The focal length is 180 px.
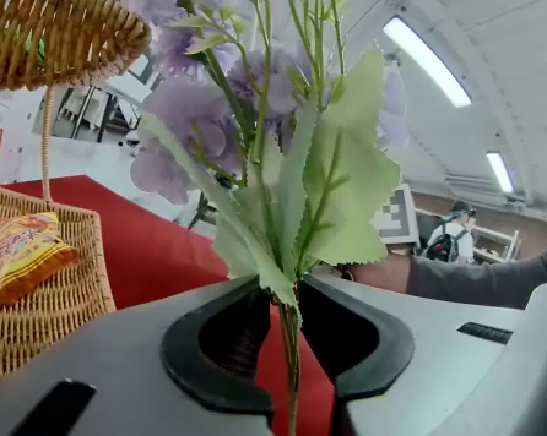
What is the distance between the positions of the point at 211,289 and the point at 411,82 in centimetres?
300.5

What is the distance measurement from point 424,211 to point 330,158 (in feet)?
17.77

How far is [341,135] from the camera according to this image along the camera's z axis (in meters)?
0.08

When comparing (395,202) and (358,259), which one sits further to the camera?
(395,202)

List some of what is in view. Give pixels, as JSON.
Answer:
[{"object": "wicker basket", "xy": [66, 289]}]

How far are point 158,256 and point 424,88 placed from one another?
307.7 centimetres

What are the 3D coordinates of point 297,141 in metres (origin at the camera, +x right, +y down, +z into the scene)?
(0.012, -0.039, 0.088)

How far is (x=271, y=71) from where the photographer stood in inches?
3.48

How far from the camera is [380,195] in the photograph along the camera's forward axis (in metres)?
0.08

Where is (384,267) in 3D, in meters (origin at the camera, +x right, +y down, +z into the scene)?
(0.122, 0.059, 0.190)

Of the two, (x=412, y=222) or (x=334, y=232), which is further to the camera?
(x=412, y=222)

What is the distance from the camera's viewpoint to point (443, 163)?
306.4 centimetres

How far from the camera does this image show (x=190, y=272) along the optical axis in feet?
0.98

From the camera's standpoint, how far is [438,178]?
3642mm

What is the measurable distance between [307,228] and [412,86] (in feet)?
9.81

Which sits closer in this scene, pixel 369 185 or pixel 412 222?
pixel 369 185

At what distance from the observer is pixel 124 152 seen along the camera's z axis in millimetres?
1126

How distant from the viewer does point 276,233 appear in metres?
0.10
